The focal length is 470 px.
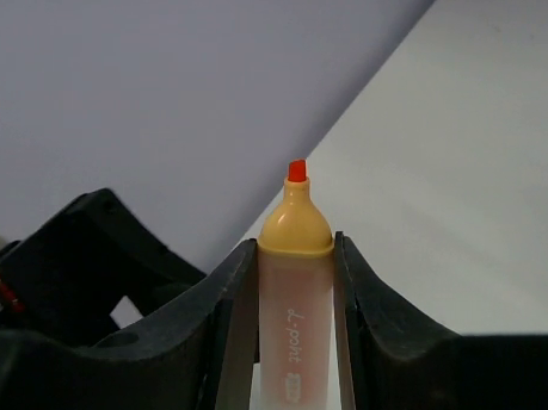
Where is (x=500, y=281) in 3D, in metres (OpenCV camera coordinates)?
(0.199, 0.068, 0.399)

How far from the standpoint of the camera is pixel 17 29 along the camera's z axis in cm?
46.5

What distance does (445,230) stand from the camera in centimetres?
45.9

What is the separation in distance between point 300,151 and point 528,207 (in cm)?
33.7

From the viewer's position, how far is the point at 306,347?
0.509 ft

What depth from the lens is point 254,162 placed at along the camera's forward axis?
650 mm

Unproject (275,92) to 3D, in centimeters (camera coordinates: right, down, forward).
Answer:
(0.2, -14.9, 62.2)

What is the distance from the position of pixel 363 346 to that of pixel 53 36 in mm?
507

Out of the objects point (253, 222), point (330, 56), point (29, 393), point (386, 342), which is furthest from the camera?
point (253, 222)

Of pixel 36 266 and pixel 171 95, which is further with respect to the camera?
pixel 171 95

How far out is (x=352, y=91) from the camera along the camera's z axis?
26.65 inches

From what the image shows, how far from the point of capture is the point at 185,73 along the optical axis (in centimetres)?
55.7

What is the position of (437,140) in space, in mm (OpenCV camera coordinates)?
(187, -74, 523)

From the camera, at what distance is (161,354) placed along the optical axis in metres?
0.07

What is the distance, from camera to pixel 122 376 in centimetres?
4.7

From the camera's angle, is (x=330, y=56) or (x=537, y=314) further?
(x=330, y=56)

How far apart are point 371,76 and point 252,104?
0.641ft

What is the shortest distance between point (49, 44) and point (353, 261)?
0.47 meters

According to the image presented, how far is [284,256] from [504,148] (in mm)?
404

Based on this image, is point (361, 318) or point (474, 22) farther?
point (474, 22)

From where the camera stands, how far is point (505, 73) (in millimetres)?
511

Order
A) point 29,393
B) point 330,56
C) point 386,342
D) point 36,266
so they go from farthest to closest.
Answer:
point 330,56 > point 36,266 > point 386,342 > point 29,393

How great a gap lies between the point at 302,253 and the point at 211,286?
0.04 m
